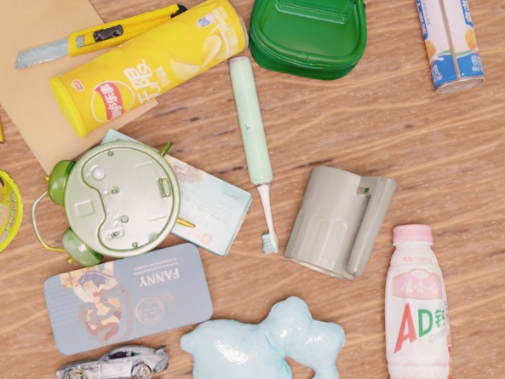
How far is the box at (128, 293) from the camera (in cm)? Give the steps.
Opposite edges: (48, 317), (206, 279)
Actual size parallel to the image plane ~ 17.2 cm
Size in pixels = sqrt((206 - 48)**2 + (317 - 279)**2) = 163 px
Focal length ~ 780 px
Distance = focal length * actual size / size in pixels = 780 * 17.2 / 163 = 82.3 cm
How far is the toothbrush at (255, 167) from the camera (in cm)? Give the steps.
Opposite edges: (238, 57), (275, 252)
Actual size parallel to the image plane ~ 22.2 cm
Size in pixels = sqrt((275 - 238)**2 + (252 - 57)**2) = 198 px
Distance = focal length * actual size / size in pixels = 780 * 22.2 / 198 = 87.5 cm
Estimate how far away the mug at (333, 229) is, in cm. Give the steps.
Opposite edges: (355, 173), (322, 272)
Actual size parallel to the image plane ~ 10.9 cm
Size in pixels = sqrt((355 - 322)**2 + (272 - 173)**2) = 104 px
Distance = focal length * actual size / size in pixels = 780 * 10.9 / 104 = 81.8 cm
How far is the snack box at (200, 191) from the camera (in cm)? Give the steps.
Opposite edges: (101, 143), (247, 212)
Actual size parallel to the image plane ~ 17.5 cm
Size in pixels = sqrt((247 - 101)**2 + (212 - 143)**2) = 161 px
Distance = focal length * actual size / size in pixels = 780 * 17.5 / 161 = 84.8 cm
